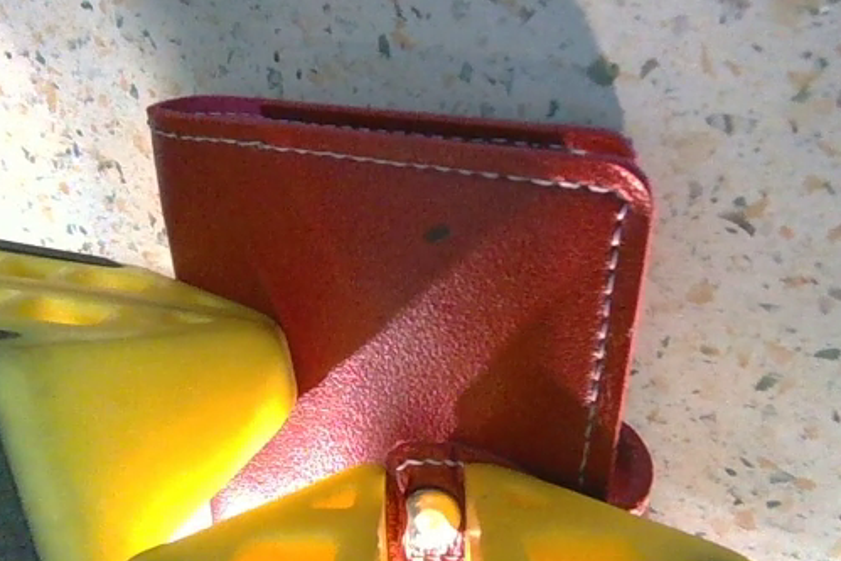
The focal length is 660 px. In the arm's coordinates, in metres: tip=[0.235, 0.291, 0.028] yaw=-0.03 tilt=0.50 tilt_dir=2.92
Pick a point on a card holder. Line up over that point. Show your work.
Card holder: pixel (417, 280)
Where the gripper would land: (428, 497)
Error right in the image: about -0.002 m
Error up in the image: about 0.032 m
Image right, in the arm's axes = (cos(yaw), sin(yaw)) = (cos(-0.03), sin(-0.03)) = (1.000, -0.030)
Image up, in the arm's axes = (-sin(yaw), cos(yaw)) = (0.030, 1.000)
Move = error right * image right + error up * image up = -0.002 * (1.000, -0.030) + 0.032 * (0.030, 1.000) = (-0.001, 0.032) m
Goal = tip + move = (0.235, 0.291) + (-0.001, 0.032) = (0.234, 0.323) m
Length of the move = sqrt((-0.001)^2 + 0.032^2) = 0.032 m
Already lined up (within 0.02 m)? 0.032 >= 0.02, so no
